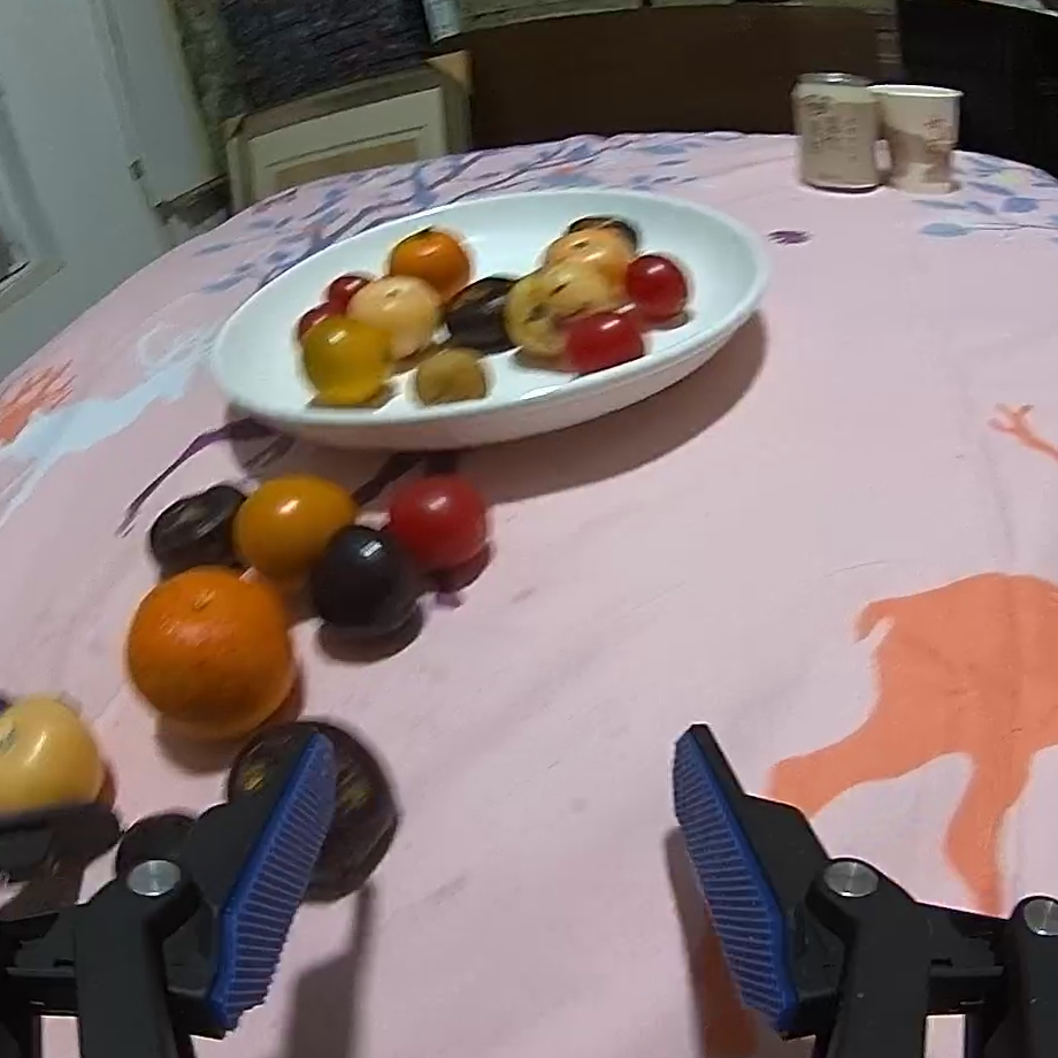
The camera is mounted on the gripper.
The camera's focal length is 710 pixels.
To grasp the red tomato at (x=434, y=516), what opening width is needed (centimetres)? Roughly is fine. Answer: 3cm
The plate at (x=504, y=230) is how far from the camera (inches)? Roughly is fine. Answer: 16in
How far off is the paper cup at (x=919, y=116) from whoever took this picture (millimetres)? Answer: 381mm
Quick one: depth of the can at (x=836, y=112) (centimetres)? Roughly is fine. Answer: 40cm
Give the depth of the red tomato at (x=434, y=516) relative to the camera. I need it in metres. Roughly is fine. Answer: 0.20m
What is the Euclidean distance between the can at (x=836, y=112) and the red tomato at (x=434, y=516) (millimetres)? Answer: 452mm
